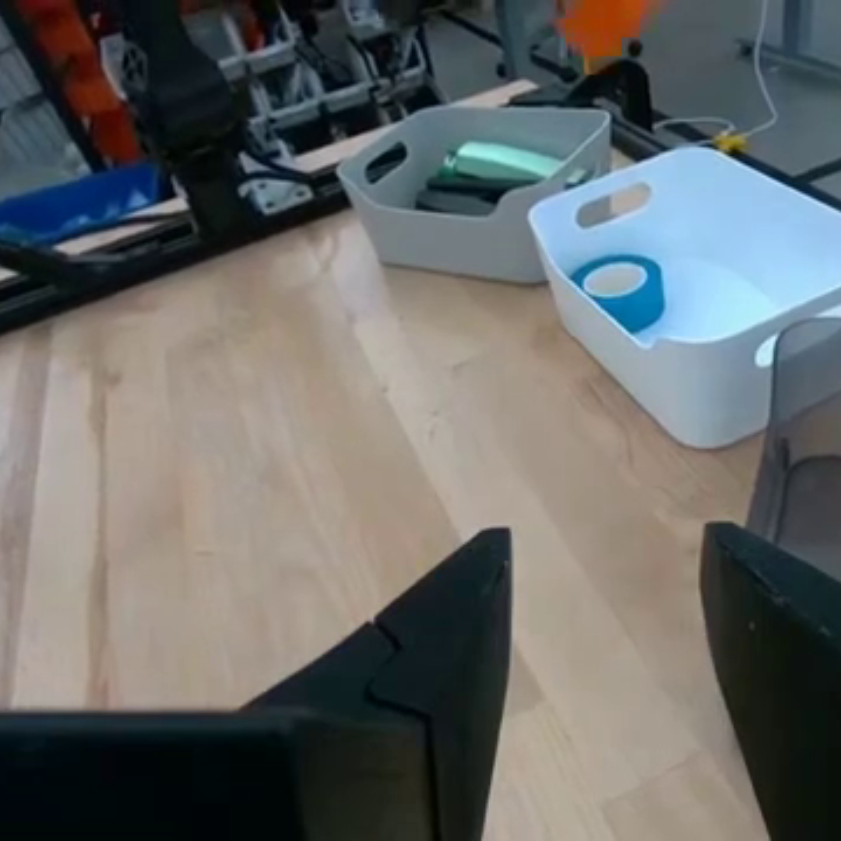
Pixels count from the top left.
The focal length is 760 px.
Question: To grab the white bin at (769,260), do I steer left or right?
A) left
B) right
Answer: B)

Question: what's the side-to-side gap from the fingers to the blue tape roll at (617,279)
A) 4.8 centimetres to the right
B) 4.8 centimetres to the left
Answer: A)

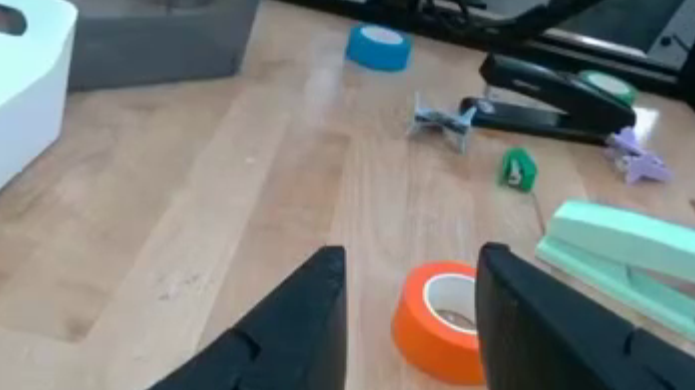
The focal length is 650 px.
Question: To grab the mint stapler at (659,267), do I steer left or right?
A) right
B) left
Answer: A)

Question: what's the side-to-side gap from the fingers to the orange tape roll at (433,325)
A) 2.9 centimetres to the left
B) 2.9 centimetres to the right
Answer: B)

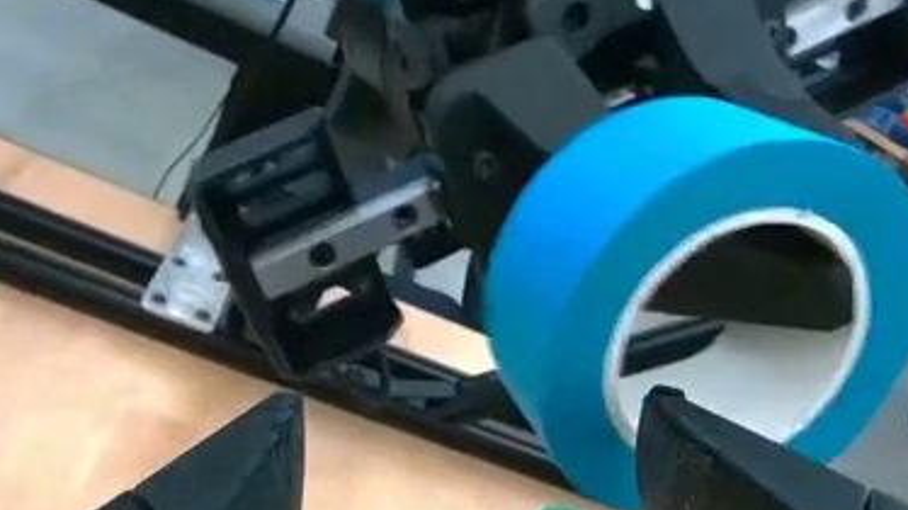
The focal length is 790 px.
Question: To grab the blue tape roll at (685,171), do I steer left or right?
A) right
B) left
Answer: A)

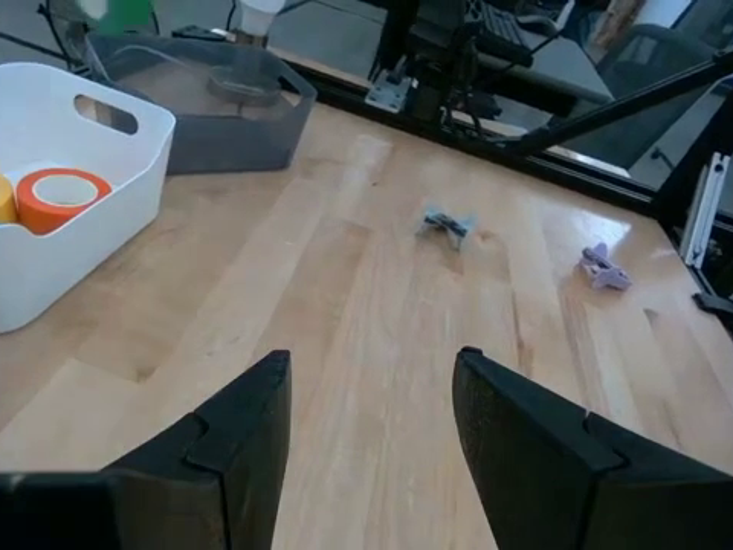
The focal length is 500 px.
Question: To grab the grey bin at (235,136), do I steer left or right?
A) left
B) right
Answer: A)

